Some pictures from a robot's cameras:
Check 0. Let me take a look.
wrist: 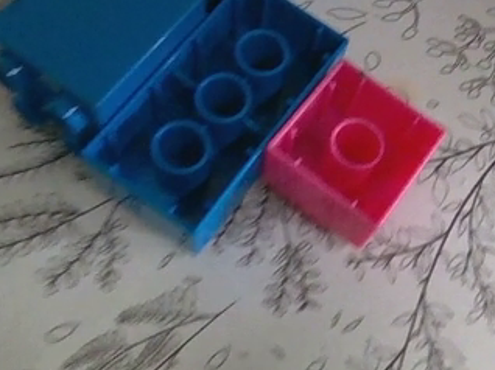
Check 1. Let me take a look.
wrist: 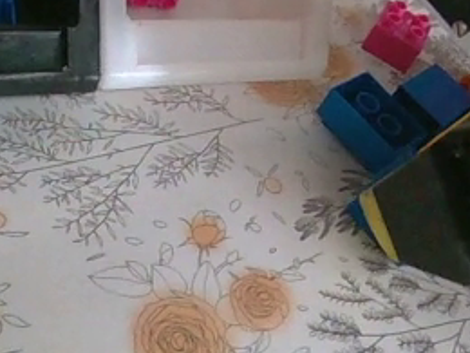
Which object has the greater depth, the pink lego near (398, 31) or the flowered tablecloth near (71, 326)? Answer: pink lego
